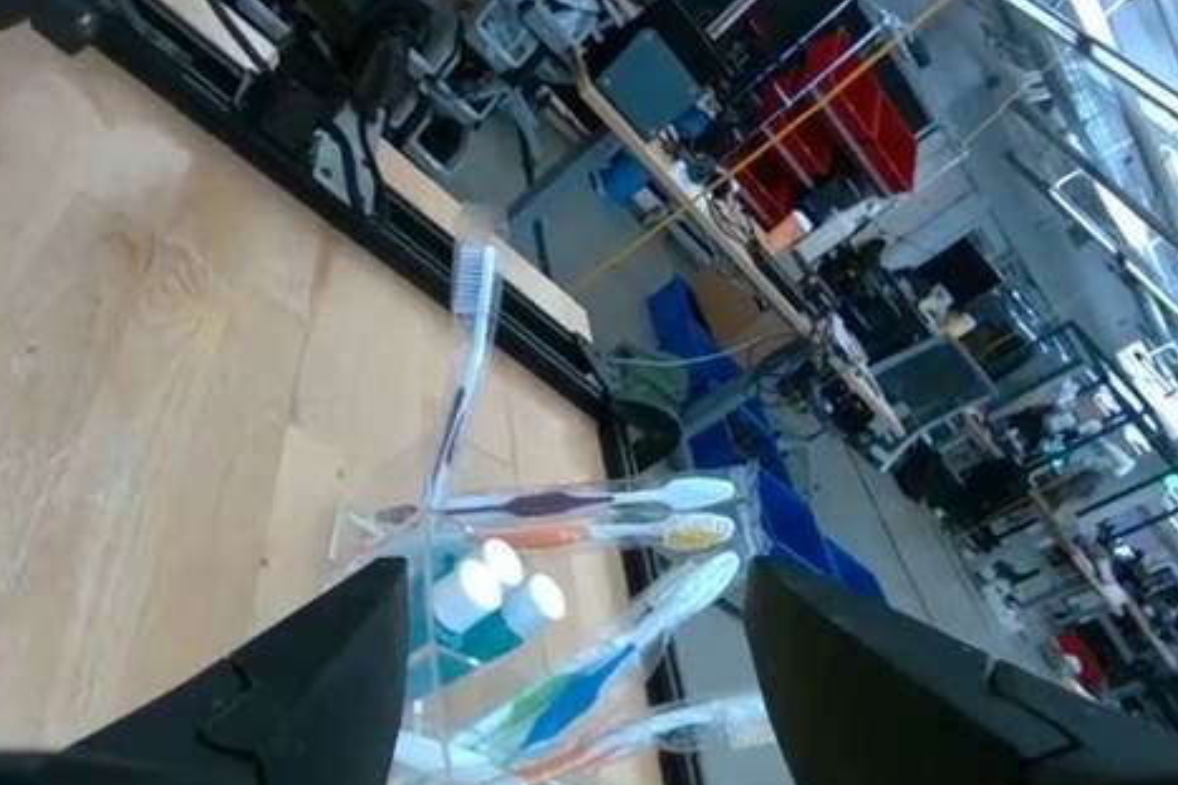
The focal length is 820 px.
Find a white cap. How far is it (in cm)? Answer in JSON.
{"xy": [462, 596], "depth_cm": 33.1}
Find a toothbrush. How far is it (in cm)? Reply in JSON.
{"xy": [692, 493], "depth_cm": 36.6}
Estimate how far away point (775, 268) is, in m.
2.633
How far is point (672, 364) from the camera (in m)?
3.221
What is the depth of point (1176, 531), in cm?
470.6
